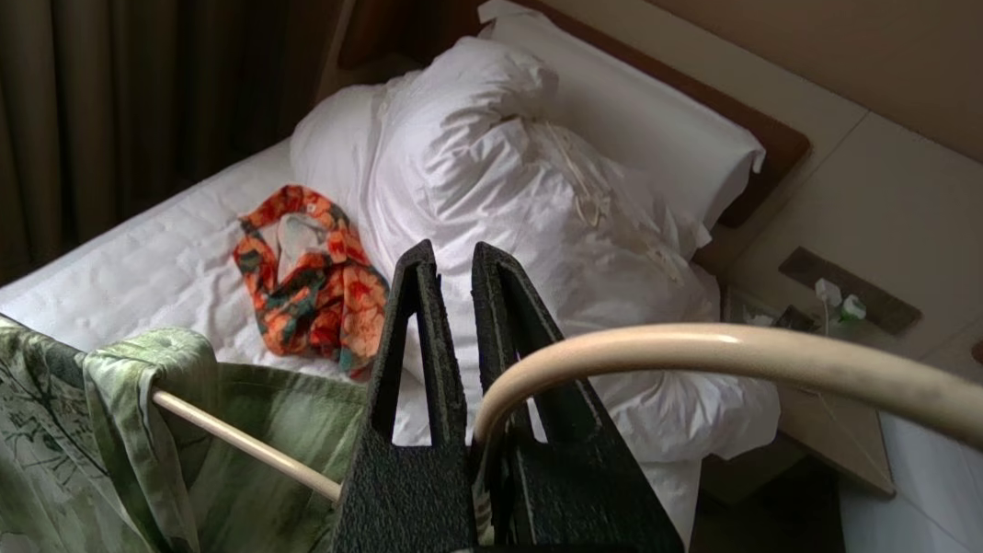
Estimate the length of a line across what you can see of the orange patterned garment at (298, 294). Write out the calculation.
Real span: about 22.8 cm
Endpoints: (257, 319), (365, 255)
Span in the image = sqrt((365 - 257)^2 + (319 - 255)^2) = 126 px
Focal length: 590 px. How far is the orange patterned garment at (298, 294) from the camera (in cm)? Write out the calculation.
Depth = focal length * real span / span in the image = 590 * 22.8 / 126 = 106.8 cm
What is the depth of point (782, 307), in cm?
174.1
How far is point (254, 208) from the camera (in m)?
1.27
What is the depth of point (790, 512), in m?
1.84
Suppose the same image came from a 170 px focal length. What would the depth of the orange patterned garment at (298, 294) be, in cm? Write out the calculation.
Depth = focal length * real span / span in the image = 170 * 22.8 / 126 = 30.8 cm
